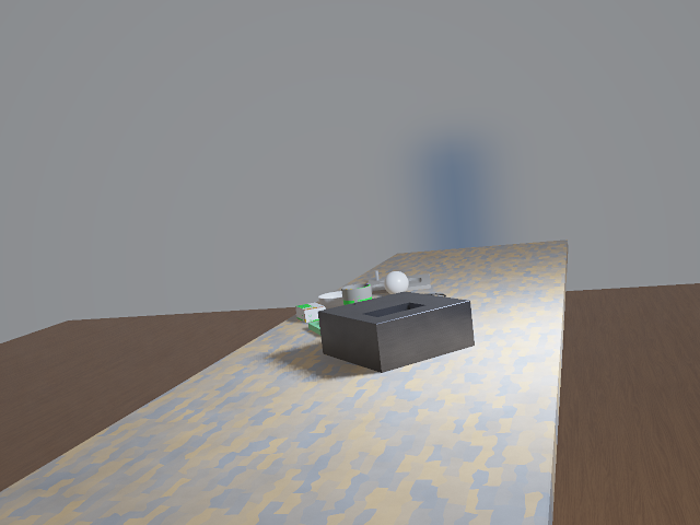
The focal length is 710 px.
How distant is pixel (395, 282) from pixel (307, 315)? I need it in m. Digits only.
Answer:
0.26
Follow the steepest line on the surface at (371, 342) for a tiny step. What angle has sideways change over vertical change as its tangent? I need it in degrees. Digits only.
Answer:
0
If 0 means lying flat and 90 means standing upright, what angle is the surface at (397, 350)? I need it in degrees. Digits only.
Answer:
90
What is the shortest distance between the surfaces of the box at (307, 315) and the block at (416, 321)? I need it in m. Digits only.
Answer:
0.25
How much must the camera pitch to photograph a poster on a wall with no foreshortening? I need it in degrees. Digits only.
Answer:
7
